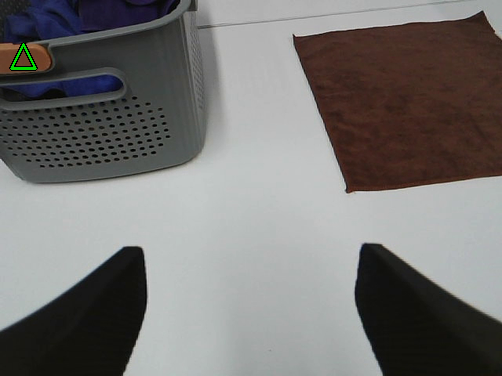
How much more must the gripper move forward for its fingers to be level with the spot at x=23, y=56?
22.6 cm
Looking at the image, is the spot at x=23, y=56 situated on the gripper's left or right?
Left
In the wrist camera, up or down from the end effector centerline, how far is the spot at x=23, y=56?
Up 4.7 cm
